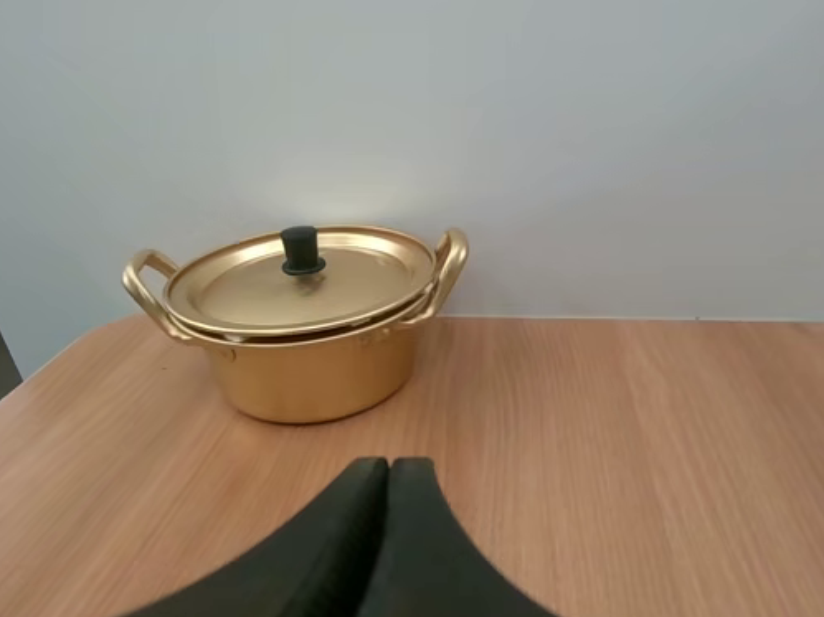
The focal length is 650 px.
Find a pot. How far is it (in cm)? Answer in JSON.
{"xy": [309, 339], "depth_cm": 35.0}
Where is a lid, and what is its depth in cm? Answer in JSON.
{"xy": [298, 281], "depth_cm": 40.1}
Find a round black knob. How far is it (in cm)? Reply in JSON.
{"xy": [298, 240], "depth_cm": 39.8}
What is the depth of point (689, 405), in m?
0.396
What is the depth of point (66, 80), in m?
0.452
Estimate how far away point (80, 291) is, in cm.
53.8
